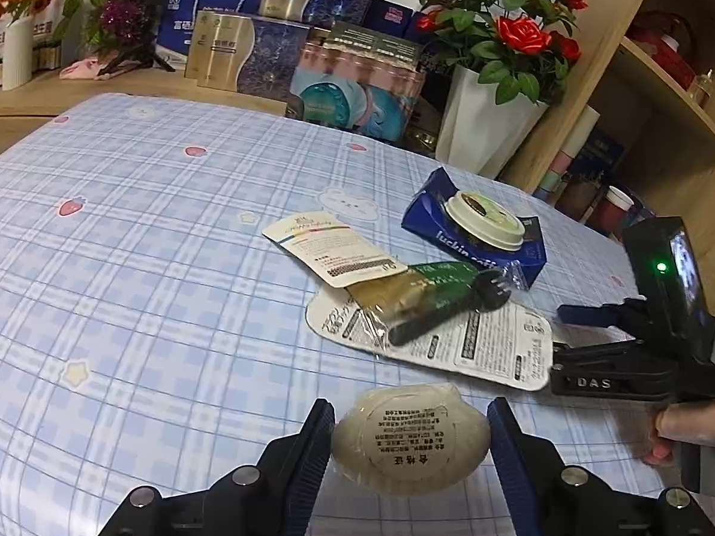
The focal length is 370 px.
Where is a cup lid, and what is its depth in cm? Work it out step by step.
Pixel: (472, 210)
Endpoints: (451, 198), (523, 241)
Span in pixels = sqrt((523 - 451)^2 + (241 - 198)^2) = 84 px
True span: about 8.4 cm
Depth = focal length * true span / span in pixels = 370 * 8.4 / 84 = 37.0 cm
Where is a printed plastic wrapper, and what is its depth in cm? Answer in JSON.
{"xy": [412, 440], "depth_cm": 11.3}
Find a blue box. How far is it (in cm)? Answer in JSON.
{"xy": [426, 218], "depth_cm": 34.6}
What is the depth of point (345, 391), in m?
0.212
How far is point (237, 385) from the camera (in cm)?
18.5
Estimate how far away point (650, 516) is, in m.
0.060
